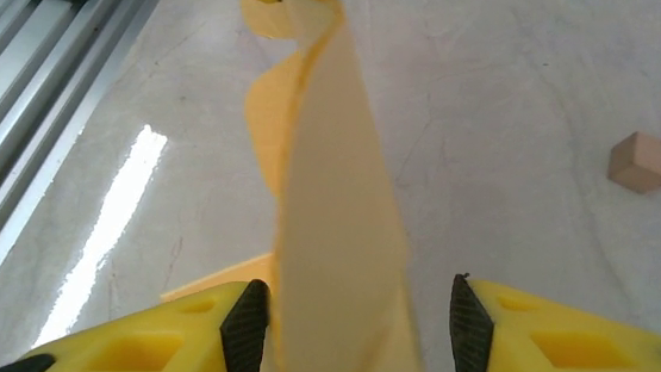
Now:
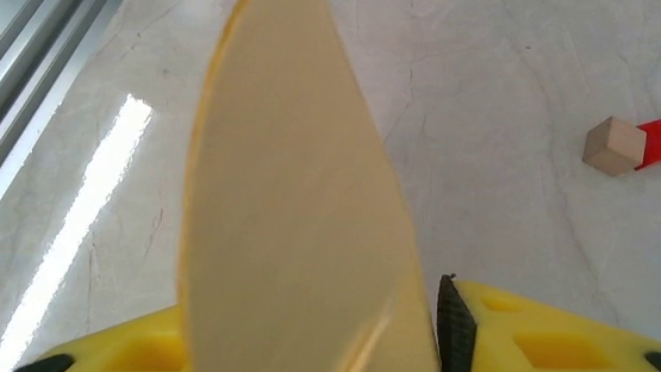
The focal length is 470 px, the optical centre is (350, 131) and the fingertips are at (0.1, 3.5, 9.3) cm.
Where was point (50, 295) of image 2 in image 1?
[69, 327]
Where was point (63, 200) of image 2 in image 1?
[84, 230]
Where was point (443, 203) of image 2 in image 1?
[466, 225]
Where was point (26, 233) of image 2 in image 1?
[47, 264]
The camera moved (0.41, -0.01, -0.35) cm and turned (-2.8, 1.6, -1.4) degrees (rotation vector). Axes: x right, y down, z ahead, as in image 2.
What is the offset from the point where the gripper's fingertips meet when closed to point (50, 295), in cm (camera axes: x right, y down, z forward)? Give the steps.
Same point in image 1: (69, 327)
Lens distortion: small
Without the rotation = (69, 327) rotated by (2.8, -1.6, 1.4) degrees = (52, 297)
Shift in x = 52 - 50 = 2 px, too small to triangulate
Estimated depth ≈ 26.6 cm
Right of the camera ≈ -17.2 cm
Down from the camera ≈ 9.4 cm
Offset = (right, down, depth) - fingertips = (-17.2, 9.4, 26.6) - (0.1, 3.5, 9.3) = (-17.3, 5.9, 17.3) cm
Between the fingers? no
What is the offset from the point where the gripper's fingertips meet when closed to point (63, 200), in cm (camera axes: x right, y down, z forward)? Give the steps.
Same point in image 1: (84, 230)
Lens distortion: small
Without the rotation = (84, 230) rotated by (2.8, -1.6, 1.4) degrees = (67, 201)
Shift in x = 67 - 63 = 4 px, too small to triangulate
Estimated depth ≈ 28.8 cm
Right of the camera ≈ -17.8 cm
Down from the camera ≈ 4.3 cm
Offset = (right, down, depth) - fingertips = (-17.8, 4.3, 28.8) - (0.1, 3.5, 9.3) = (-17.9, 0.8, 19.5) cm
Between the fingers? no
